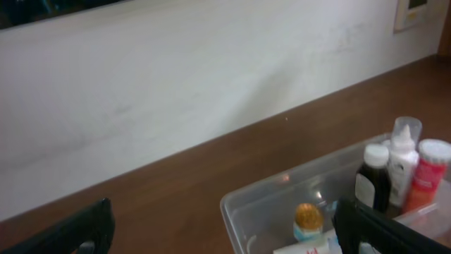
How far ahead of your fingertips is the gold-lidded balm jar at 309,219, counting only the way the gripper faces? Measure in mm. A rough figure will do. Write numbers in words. one hundred sixty-five millimetres
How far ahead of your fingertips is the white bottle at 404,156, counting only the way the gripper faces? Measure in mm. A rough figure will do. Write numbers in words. two hundred millimetres
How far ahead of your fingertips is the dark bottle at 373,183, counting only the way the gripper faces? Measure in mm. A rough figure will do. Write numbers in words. one hundred ninety-four millimetres
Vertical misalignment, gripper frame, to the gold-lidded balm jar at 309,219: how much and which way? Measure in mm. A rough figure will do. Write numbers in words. down one hundred ninety millimetres
